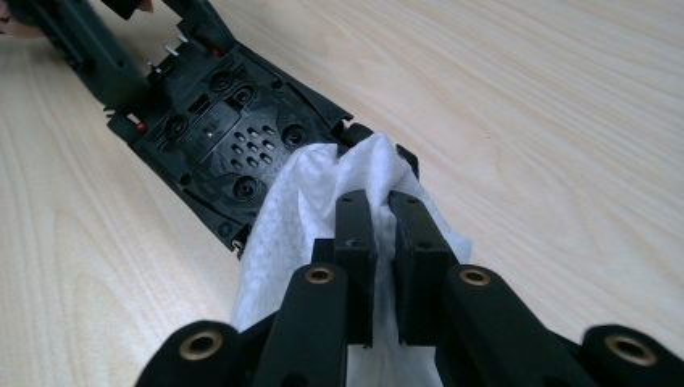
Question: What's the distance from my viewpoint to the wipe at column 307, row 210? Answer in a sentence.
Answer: Measured from the camera, the wipe at column 307, row 210 is 9.7 centimeters away.

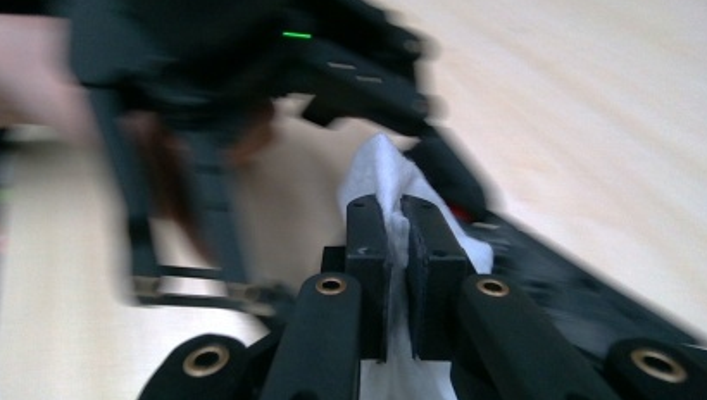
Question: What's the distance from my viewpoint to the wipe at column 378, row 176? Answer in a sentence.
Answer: Measured from the camera, the wipe at column 378, row 176 is 9.3 centimeters away.

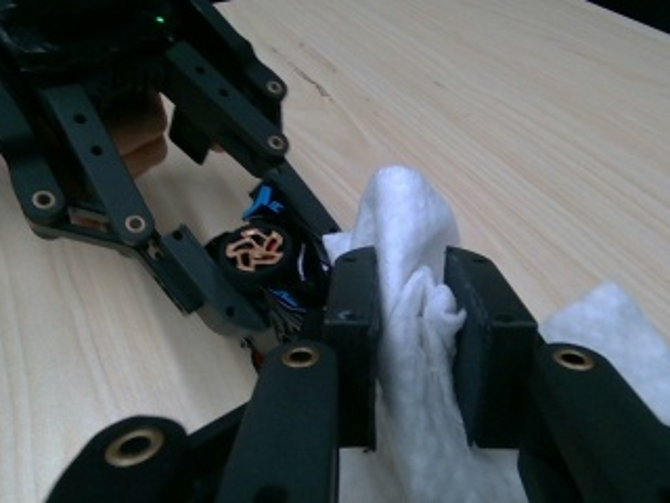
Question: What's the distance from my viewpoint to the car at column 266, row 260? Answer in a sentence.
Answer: Measured from the camera, the car at column 266, row 260 is 13.3 centimeters away.

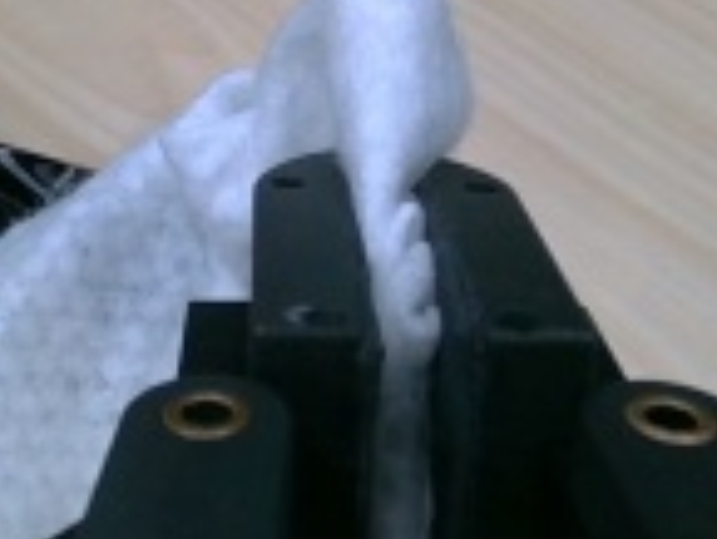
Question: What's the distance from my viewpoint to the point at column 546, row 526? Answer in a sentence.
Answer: Measured from the camera, the point at column 546, row 526 is 7.9 centimeters away.

